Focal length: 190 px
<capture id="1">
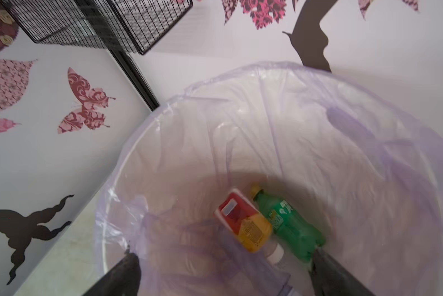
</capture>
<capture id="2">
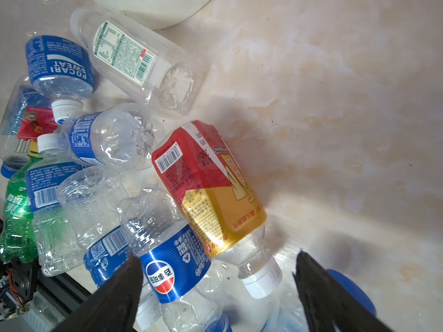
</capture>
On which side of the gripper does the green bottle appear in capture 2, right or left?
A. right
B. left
B. left

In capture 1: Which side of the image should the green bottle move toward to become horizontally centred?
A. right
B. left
B. left

